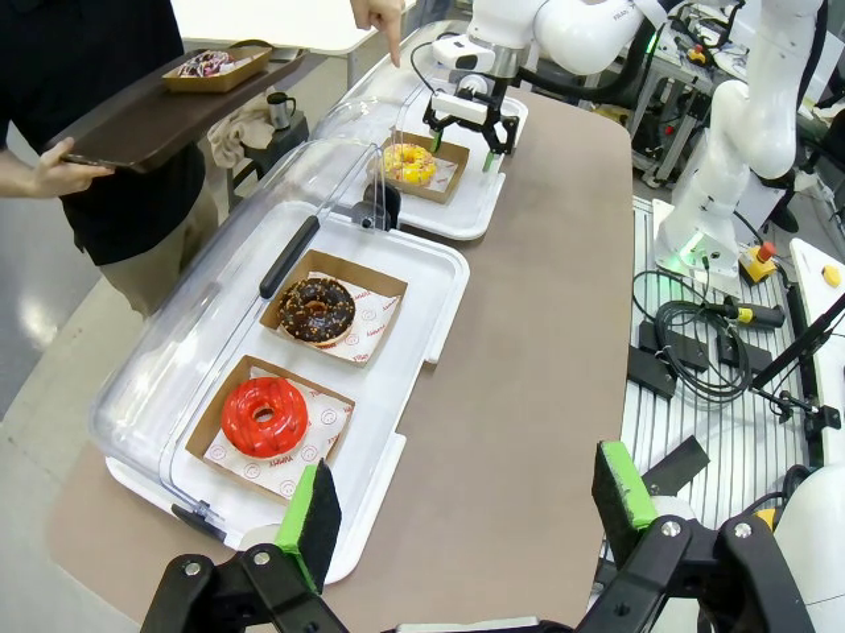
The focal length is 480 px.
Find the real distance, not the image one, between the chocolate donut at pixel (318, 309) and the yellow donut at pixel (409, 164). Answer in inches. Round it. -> 13 in
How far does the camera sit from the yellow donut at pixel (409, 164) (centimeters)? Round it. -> 75 cm
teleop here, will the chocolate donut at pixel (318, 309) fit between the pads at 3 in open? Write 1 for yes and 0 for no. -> 0
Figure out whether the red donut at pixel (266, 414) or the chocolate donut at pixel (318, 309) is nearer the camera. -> The red donut
